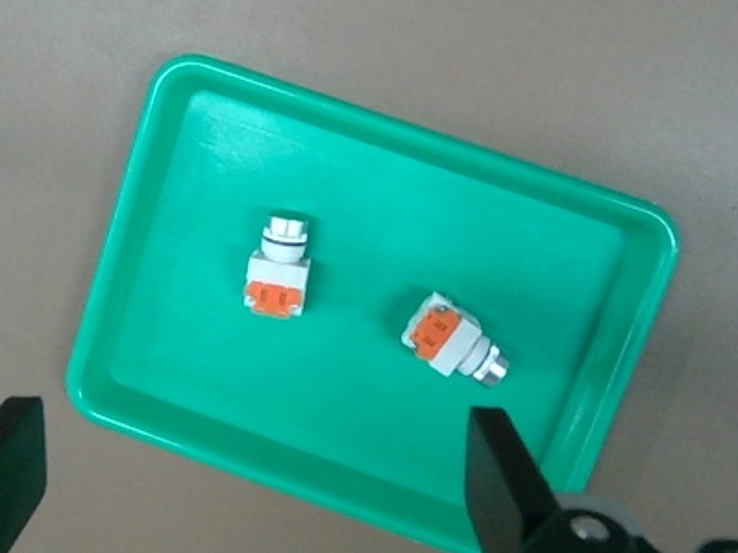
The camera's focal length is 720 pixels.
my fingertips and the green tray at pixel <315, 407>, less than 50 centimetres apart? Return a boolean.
true

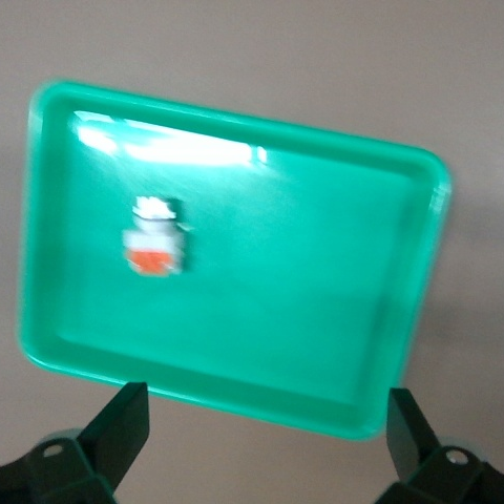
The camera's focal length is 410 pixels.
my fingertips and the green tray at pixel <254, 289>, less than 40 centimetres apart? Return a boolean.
true

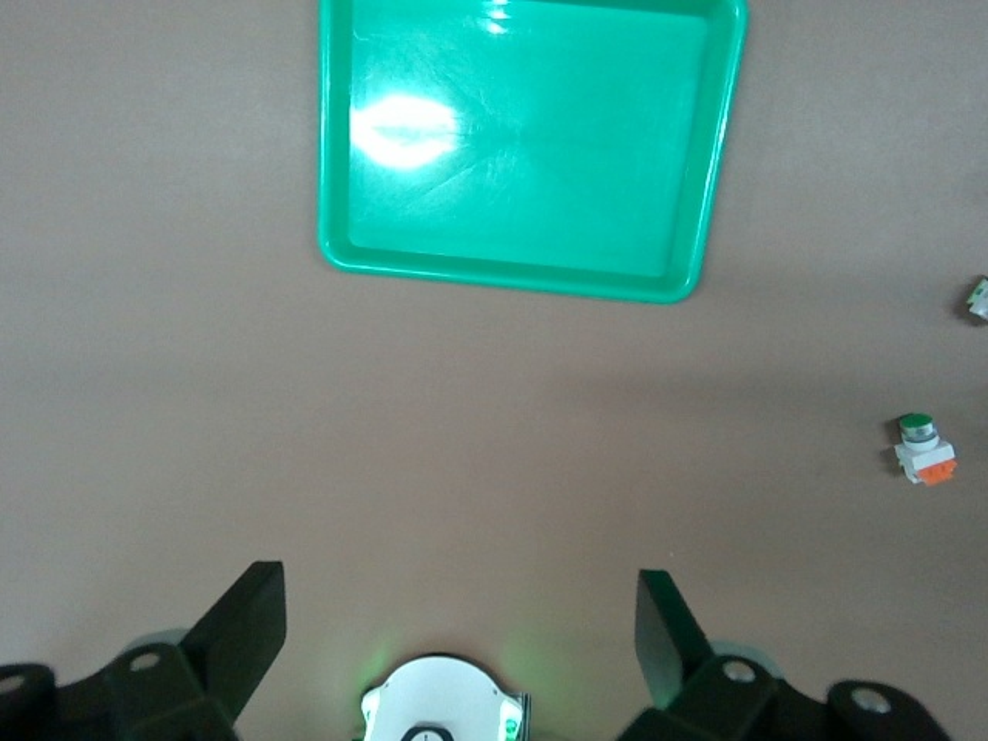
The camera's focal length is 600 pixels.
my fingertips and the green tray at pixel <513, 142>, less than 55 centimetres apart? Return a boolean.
true

